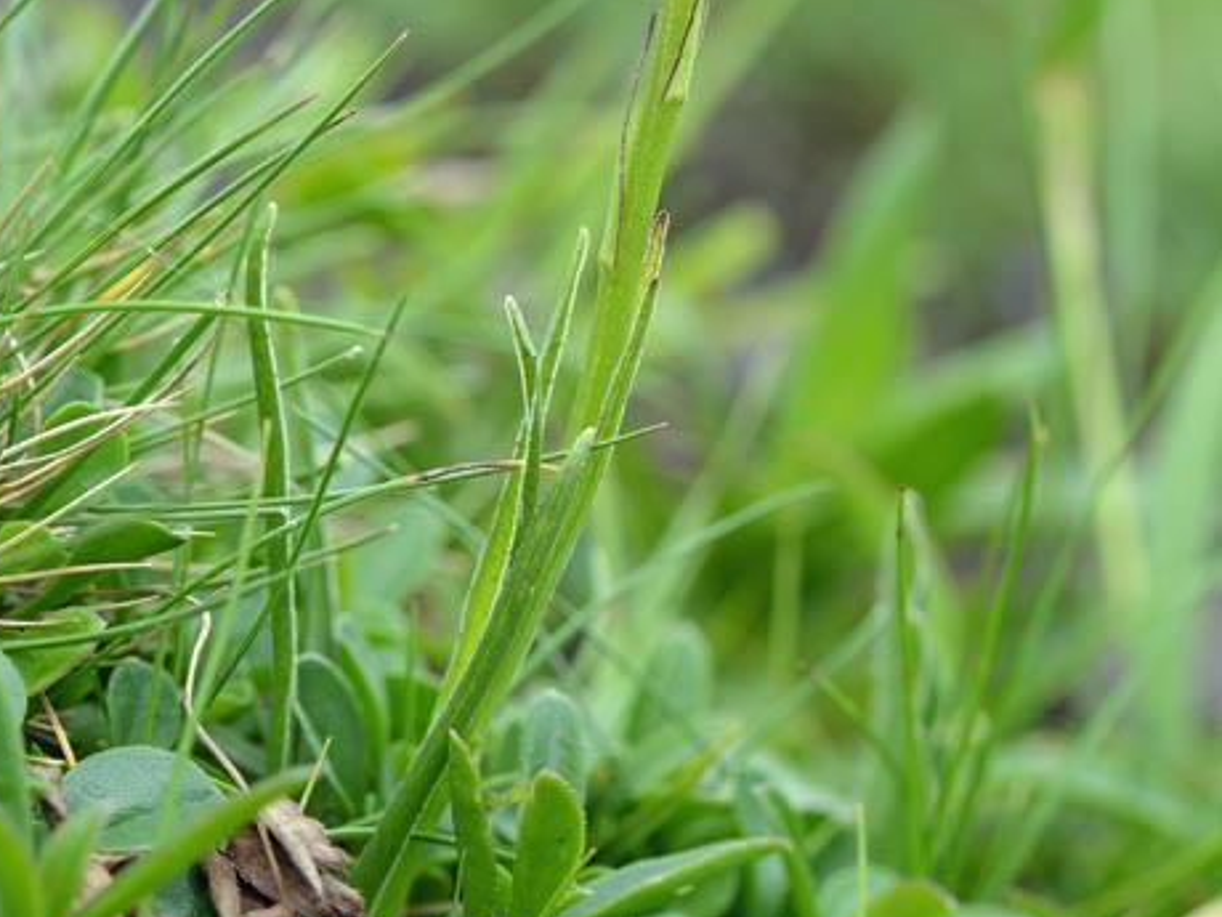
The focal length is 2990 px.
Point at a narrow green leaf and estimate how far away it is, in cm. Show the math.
Pixel: (272, 498)
Opposite edges: (266, 211), (288, 758)
Apparent size = √((288 - 266)² + (758 - 211)²) = 547 px
Real size ≈ 4.0 cm
Distance from the camera = focal length × real size / apparent size = 2990 × 4.0 / 547 = 21.9 cm
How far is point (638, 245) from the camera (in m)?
0.209
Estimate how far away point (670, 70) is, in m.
0.208
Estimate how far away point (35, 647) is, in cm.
21.1
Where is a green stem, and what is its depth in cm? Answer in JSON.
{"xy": [596, 378], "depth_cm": 21.2}
